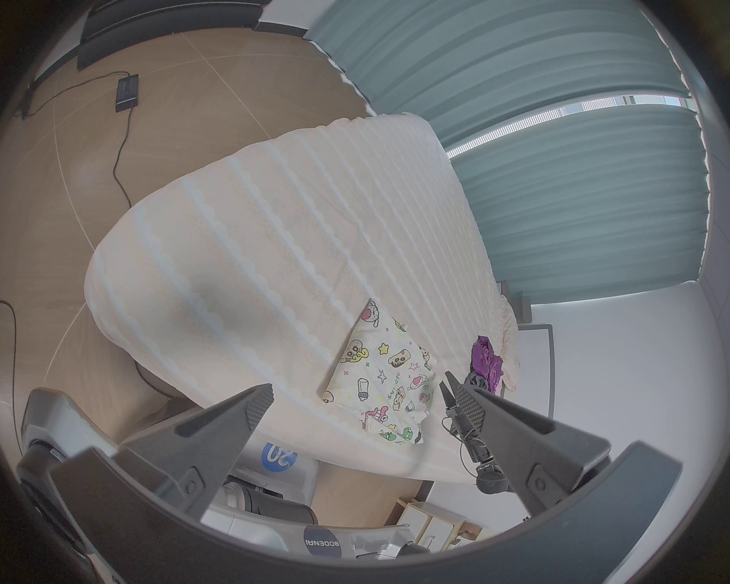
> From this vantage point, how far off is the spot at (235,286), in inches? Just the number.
8.7
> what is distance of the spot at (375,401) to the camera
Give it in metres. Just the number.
0.298
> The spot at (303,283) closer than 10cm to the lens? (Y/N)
N
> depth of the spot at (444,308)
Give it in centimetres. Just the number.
63.2
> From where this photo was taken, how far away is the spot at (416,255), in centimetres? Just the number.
54.0
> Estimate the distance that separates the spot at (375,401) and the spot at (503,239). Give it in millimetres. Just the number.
1855
